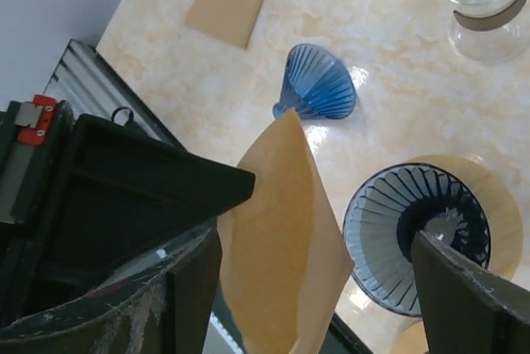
The lateral correction needed for the filter seen at [284, 256] is to the left.
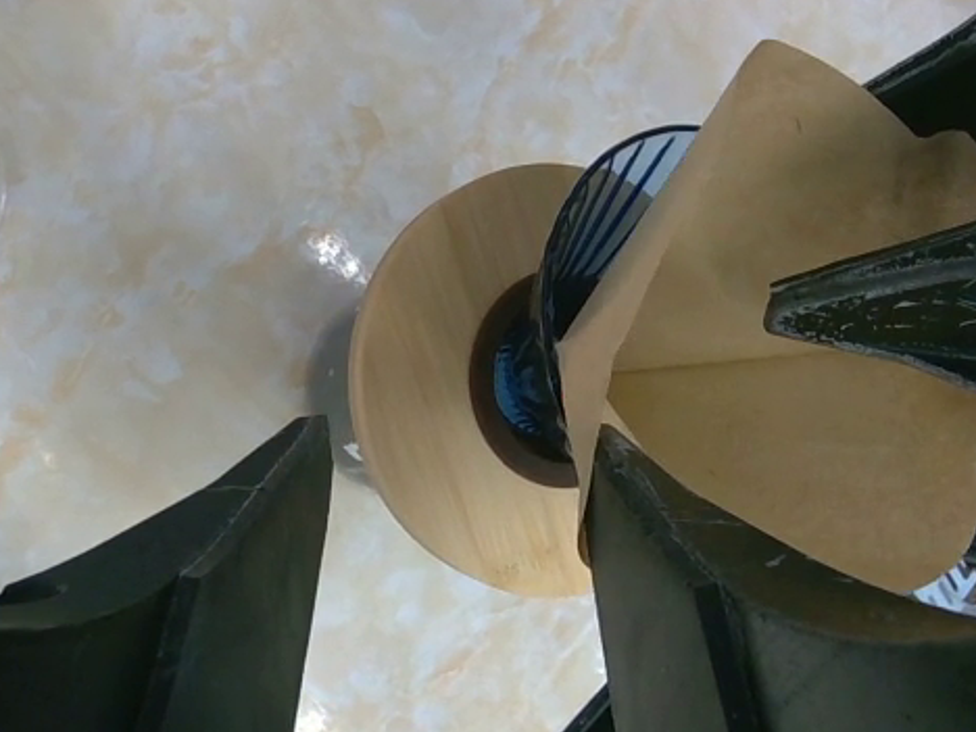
The lateral correction needed for the filter seen at [812, 361] is to the right.
